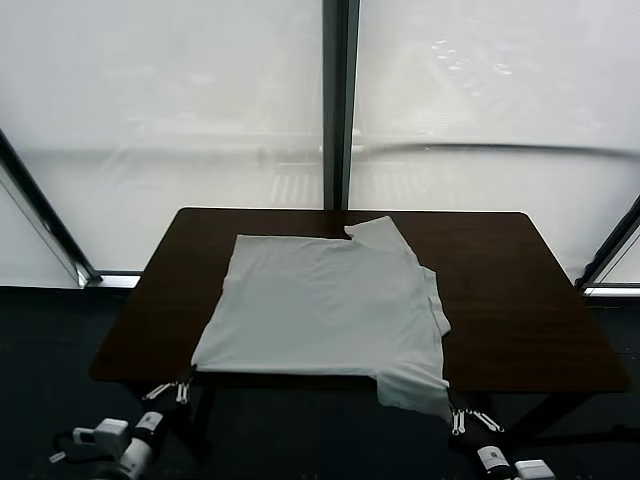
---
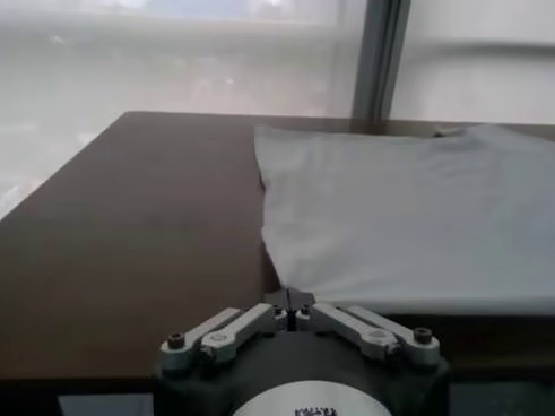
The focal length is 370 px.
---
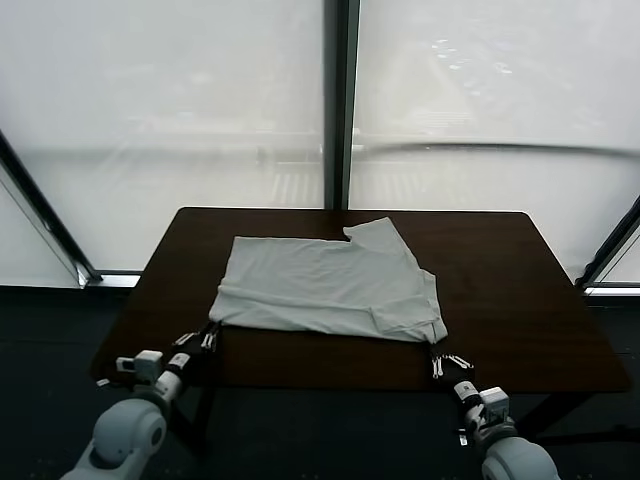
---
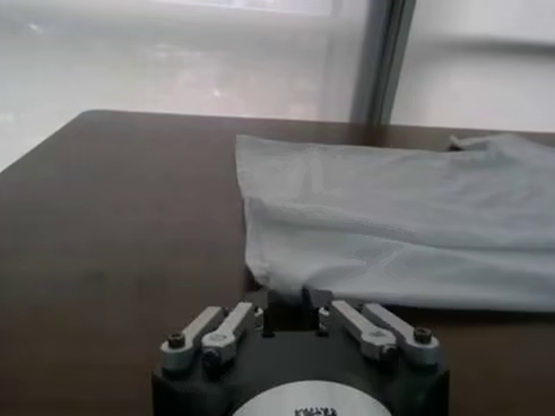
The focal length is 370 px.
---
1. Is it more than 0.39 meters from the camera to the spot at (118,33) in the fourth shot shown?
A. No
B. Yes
B
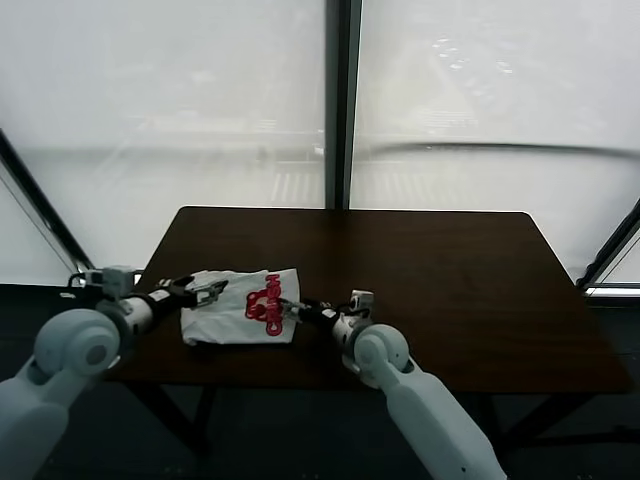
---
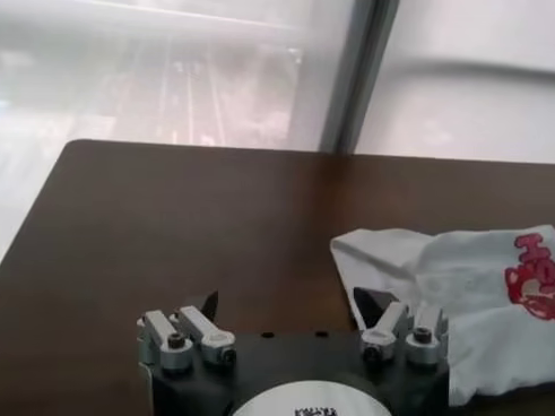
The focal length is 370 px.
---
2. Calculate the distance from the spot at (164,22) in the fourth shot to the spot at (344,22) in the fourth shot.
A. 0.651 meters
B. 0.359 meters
B
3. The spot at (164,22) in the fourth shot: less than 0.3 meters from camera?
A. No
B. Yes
A
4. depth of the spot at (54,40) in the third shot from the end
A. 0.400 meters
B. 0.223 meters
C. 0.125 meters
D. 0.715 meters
D
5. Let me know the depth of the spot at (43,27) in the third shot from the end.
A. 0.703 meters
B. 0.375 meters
A
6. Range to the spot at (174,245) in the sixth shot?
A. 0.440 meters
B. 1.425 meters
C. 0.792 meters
A
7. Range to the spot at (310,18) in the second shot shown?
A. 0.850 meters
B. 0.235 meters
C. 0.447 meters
A
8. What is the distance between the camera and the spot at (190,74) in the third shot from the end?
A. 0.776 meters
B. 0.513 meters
A
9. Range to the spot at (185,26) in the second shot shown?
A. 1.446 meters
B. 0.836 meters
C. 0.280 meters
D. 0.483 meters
B
